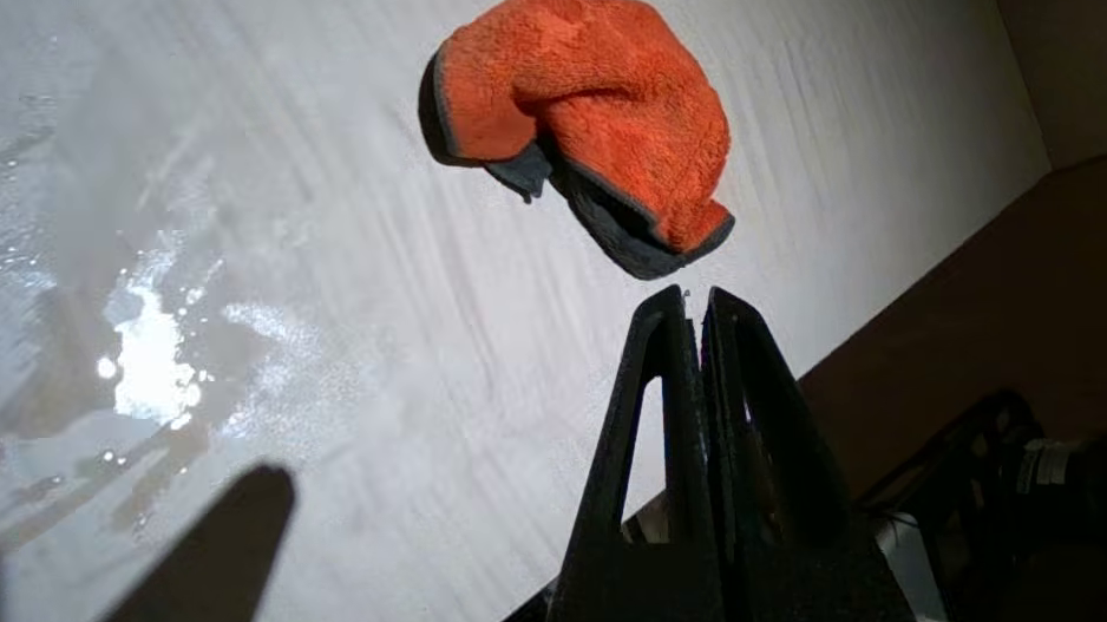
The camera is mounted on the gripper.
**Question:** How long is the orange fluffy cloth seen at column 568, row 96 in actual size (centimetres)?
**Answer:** 14.5 centimeters.

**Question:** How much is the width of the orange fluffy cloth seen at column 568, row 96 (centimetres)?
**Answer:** 9.8 centimeters.

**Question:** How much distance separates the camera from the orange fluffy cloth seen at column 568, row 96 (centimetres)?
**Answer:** 35.9 centimeters.

